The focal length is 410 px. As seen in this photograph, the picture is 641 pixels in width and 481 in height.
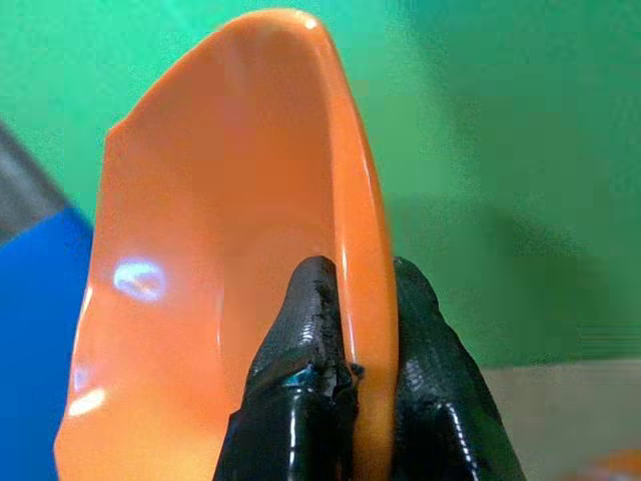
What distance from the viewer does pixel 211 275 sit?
0.670 ft

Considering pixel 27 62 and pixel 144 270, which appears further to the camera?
pixel 27 62

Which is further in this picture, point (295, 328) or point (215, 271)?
point (215, 271)

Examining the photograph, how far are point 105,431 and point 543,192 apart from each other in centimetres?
27.5

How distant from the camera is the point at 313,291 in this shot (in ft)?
0.23

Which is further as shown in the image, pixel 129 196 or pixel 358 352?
pixel 129 196

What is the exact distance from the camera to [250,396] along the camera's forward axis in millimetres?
62

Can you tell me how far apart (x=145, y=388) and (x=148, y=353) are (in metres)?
0.02

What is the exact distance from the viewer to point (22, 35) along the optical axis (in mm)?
340

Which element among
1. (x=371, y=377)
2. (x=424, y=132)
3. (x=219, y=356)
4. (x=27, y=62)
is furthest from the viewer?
(x=27, y=62)

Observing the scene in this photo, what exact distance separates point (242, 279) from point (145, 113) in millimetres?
88

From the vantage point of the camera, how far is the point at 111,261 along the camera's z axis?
222mm

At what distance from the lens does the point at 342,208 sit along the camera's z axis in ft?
0.23

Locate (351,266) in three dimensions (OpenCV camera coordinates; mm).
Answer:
(5, 5, 67)

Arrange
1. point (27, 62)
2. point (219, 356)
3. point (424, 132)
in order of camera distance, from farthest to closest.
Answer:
point (27, 62) → point (424, 132) → point (219, 356)

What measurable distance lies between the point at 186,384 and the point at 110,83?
0.839ft

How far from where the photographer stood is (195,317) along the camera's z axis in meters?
0.21

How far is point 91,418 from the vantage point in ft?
0.67

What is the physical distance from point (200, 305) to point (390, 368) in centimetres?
16.5

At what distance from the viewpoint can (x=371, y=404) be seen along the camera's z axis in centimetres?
6.0

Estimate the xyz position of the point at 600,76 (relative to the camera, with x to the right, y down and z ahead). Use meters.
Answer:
(0.139, -0.079, 0.199)

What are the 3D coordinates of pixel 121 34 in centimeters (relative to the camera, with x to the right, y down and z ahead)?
(-14.5, -14.8, 29.6)

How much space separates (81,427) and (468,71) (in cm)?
27.5
